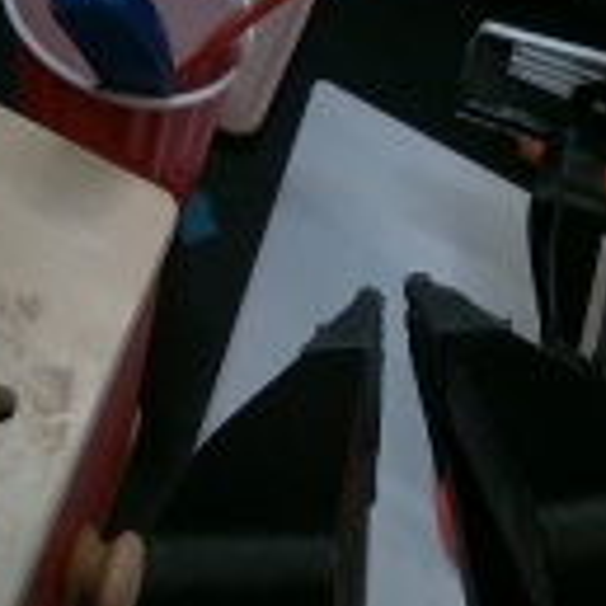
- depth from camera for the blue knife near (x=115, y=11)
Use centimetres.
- 22 cm
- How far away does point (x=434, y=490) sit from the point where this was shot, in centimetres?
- 34 cm
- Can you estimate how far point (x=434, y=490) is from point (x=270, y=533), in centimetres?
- 27 cm
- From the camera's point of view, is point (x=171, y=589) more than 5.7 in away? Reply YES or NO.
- NO
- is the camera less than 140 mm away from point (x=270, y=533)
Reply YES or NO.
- YES
